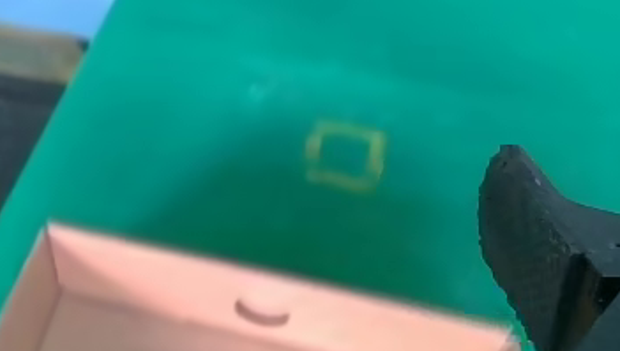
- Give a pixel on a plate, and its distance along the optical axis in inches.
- There isn't a plate in this view.
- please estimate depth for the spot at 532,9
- 19.2 in.
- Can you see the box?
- Yep.
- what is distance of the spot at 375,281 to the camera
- 14.0 in.
